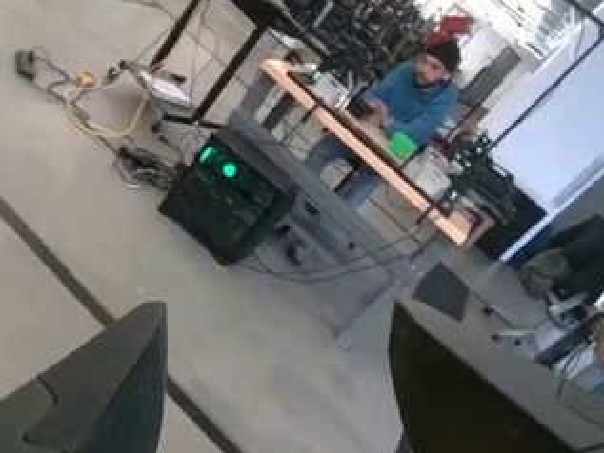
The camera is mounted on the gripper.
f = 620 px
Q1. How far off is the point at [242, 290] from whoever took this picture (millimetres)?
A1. About 2982 mm

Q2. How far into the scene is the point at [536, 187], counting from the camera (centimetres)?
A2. About 445.4 cm

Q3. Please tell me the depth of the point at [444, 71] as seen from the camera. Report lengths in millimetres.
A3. About 2928 mm

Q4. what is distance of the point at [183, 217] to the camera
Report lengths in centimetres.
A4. About 300.2 cm

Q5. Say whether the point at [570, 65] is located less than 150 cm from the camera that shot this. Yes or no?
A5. No

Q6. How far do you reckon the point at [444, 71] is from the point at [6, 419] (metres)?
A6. About 3.041 m

